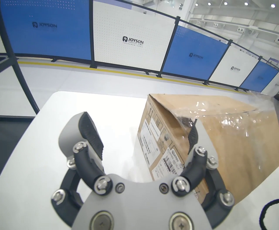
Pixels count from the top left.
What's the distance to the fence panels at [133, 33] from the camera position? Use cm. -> 187.2 centimetres
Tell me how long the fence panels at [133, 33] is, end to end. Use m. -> 1.461 metres
